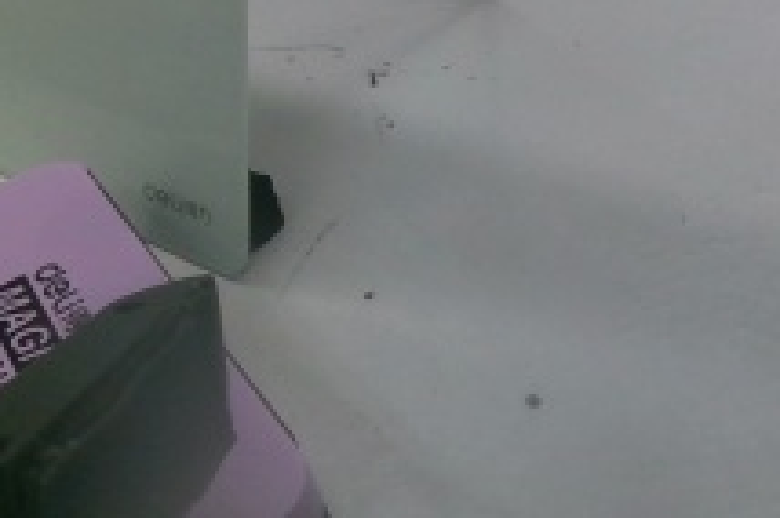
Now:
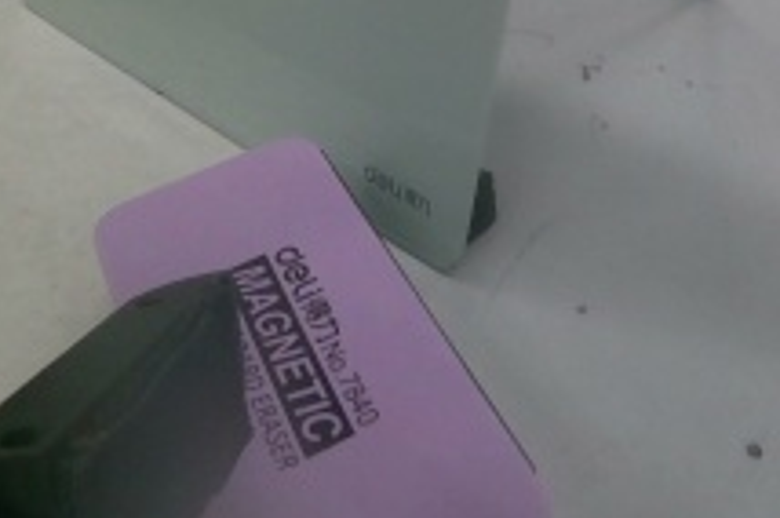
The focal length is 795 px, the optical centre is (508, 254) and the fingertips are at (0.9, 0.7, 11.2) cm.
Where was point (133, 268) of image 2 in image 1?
out of view
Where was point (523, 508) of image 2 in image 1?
[279, 476]
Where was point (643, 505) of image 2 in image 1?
[427, 466]
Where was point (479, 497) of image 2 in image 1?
[236, 472]
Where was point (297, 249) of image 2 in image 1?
[57, 266]
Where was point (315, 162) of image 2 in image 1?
[81, 182]
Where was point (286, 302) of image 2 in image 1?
[44, 317]
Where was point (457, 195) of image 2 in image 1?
[233, 200]
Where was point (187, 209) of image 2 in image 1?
out of view
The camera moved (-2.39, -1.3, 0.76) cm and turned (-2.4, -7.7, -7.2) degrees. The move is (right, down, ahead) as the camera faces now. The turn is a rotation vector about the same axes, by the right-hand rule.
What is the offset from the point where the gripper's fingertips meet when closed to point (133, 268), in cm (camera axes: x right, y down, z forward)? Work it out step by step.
In image 1: out of view, so can't triangulate
Depth ≈ 15.5 cm
Right of the camera = (x - centre x) * depth / focal length = (133 - 508) * 15.5 / 795 = -7.3 cm
Down from the camera = (y - centre y) * depth / focal length = (268 - 254) * 15.5 / 795 = 0.3 cm
Offset = (right, down, depth) - fingertips = (-7.3, 0.3, 15.5) - (0.9, 0.7, 11.2) = (-8.2, -0.4, 4.3) cm
Between the fingers? no
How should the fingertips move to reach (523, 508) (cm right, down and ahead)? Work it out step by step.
In image 1: (279, 476)
Lens distortion: small
With the camera's turn undone = (279, 476) rotated by (2.4, 7.7, 7.2) degrees = (370, 412)
Shift in x = 370 - 523 = -153 px
Pixels from centre = 370 - 508 = -138 px
Depth = (focal length * move right - pixels from centre * move ahead) / shift = (795 * (-2.39) - (-138) * 0.76) / (-153) = (-1900.05 - (-104.88)) / (-153) = -1795.17 / (-153) = 11.7 cm
Right of the camera = (x - centre x) * depth / focal length = (523 - 508) * 11.7 / 795 = 0.2 cm
Down from the camera = (y - centre y) * depth / focal length = (508 - 254) * 11.7 / 795 = 3.7 cm
Offset = (right, down, depth) - fingertips = (0.2, 3.7, 11.7) - (0.9, 0.7, 11.2) = (-0.7, 3.0, 0.5) cm
Between the fingers? no
